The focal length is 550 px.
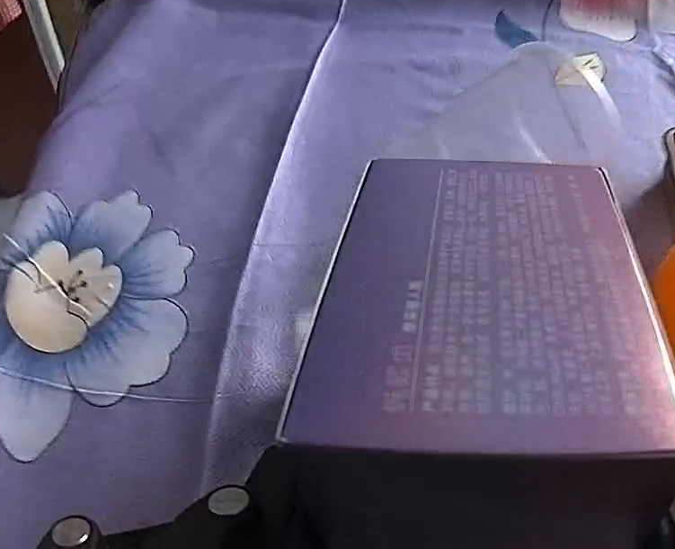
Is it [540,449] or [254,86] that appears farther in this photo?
[254,86]

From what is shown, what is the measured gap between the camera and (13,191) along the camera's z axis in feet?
4.27

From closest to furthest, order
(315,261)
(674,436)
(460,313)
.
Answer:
(674,436) → (460,313) → (315,261)

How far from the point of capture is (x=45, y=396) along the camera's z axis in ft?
0.70

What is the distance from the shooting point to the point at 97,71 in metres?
0.33

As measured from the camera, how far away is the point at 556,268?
94 millimetres

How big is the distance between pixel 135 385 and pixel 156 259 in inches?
2.45

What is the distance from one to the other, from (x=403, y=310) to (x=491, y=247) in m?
0.02

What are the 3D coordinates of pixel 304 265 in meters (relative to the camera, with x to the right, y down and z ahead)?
(-0.015, -0.004, 0.242)

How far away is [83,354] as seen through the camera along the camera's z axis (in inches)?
8.87

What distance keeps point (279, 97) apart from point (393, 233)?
226 mm

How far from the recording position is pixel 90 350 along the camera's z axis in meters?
0.23

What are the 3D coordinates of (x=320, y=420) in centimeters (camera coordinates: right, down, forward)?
(-0.3, 2.0, 7.6)

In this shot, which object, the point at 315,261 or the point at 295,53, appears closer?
the point at 315,261

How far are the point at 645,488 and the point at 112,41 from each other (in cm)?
39.1

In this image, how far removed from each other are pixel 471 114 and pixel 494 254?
0.18m

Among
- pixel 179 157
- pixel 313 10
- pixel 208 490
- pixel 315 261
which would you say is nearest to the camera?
pixel 208 490

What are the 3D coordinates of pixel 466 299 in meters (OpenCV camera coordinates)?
(0.022, 0.004, 0.091)

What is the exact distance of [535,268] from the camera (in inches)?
3.73

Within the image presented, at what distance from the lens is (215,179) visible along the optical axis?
277 mm

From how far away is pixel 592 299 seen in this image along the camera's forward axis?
8.6cm

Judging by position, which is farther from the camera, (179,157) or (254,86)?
(254,86)

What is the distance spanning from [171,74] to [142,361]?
0.640ft
